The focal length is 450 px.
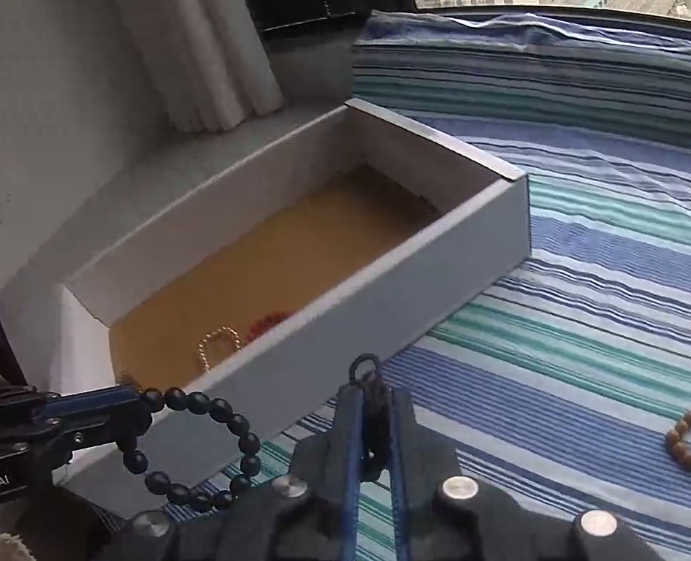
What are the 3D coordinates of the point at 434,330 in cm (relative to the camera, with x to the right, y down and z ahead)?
(8.2, 4.6, 40.8)

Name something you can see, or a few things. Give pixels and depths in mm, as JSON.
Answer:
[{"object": "striped cloth", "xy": [635, 285], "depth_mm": 362}, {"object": "white box", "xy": [306, 329], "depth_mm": 332}]

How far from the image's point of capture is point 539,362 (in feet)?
1.15

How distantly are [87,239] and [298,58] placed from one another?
580 millimetres

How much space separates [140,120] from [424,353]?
3.336ft

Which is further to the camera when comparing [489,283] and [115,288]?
[115,288]

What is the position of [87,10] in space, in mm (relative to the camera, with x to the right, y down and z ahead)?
(-640, -649, 812)

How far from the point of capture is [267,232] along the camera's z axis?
23.44 inches

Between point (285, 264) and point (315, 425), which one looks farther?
point (285, 264)

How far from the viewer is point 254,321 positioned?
1.600 ft

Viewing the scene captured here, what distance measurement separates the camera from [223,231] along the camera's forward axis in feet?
1.95

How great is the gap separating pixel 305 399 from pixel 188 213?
12.17 inches

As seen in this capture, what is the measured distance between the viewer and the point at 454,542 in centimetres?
6.7

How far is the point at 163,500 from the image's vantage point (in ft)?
1.15

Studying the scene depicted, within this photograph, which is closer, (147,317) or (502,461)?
(502,461)

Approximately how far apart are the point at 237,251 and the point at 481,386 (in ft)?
1.21

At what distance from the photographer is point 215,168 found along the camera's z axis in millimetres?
822

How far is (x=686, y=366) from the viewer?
29.1 cm
